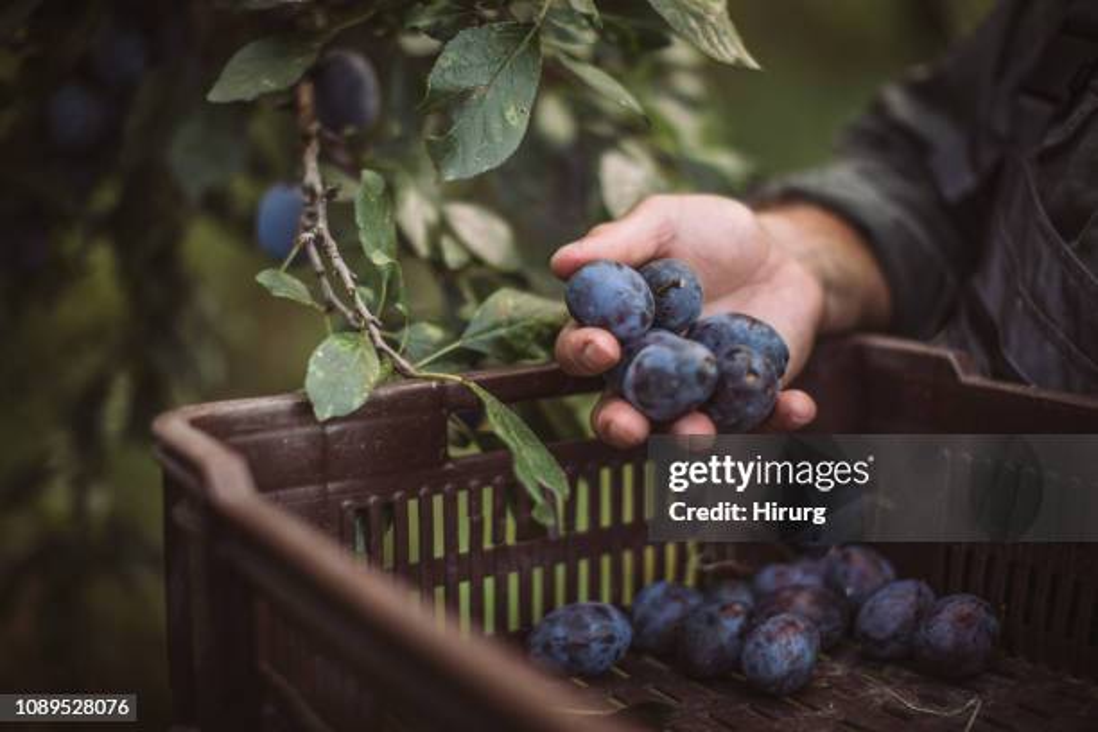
the ripe blue plum located at (580,639) span across:
1.2 in
width of the green leaf located at (483,95) in scene:
1.7 in
the ripe blue plum located at (580,639) len:
1.8 in
the green leaf located at (483,95) maximum length:
2.6 in
